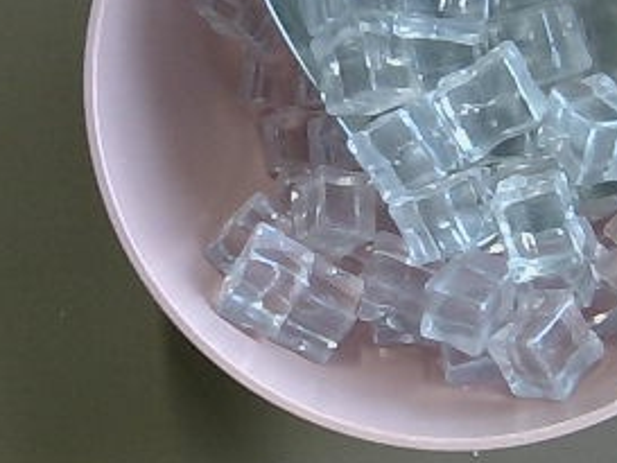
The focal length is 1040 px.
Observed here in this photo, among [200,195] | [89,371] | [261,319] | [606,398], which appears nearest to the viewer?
[606,398]

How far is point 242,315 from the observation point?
1.025 feet

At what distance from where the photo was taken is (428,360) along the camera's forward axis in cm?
33.4

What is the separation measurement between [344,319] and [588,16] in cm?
11.3

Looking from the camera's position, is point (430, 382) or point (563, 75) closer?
point (563, 75)

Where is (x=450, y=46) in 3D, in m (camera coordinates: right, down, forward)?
(0.040, -0.052, 0.292)

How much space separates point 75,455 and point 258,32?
0.553ft

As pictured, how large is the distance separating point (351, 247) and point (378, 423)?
0.202 ft

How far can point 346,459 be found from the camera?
1.244ft

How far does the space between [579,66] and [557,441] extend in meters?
0.149

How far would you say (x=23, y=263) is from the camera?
1.274 feet

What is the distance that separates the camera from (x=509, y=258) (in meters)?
0.290

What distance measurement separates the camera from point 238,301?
0.312 m

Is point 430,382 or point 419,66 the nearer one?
point 419,66

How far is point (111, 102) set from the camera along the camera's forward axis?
0.966 feet

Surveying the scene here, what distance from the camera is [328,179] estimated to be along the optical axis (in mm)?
326

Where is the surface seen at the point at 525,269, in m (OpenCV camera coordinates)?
(0.060, 0.011, 0.289)

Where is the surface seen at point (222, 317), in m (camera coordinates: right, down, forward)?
(-0.025, 0.026, 0.309)

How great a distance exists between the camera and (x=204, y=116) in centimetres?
35.1

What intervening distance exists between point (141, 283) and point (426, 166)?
0.138 metres

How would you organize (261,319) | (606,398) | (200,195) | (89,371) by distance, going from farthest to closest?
(89,371), (200,195), (261,319), (606,398)

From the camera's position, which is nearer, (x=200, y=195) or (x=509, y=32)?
(x=509, y=32)

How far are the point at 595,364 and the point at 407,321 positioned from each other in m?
0.058
